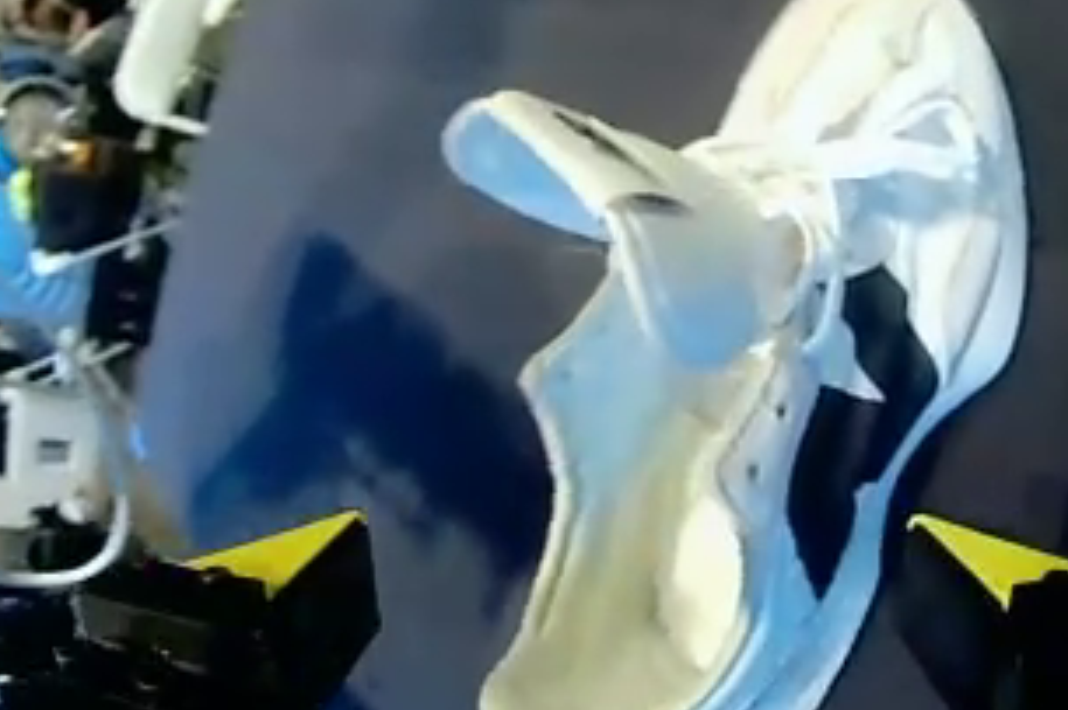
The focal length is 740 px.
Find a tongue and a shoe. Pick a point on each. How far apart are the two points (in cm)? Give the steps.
Tongue: pixel (698, 257), depth ≈ 13.7 cm
Shoe: pixel (814, 292), depth ≈ 17.3 cm
Difference across the image ≈ 3.2 cm
Depth difference = 17.3 − 13.7 = 3.6 cm
Straight-line distance = √(difference across the image² + depth difference²) = √(3.2² + 3.6²) = 4.8 cm
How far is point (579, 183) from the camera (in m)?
0.126
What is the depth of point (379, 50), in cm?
53.0
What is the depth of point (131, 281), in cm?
248.1
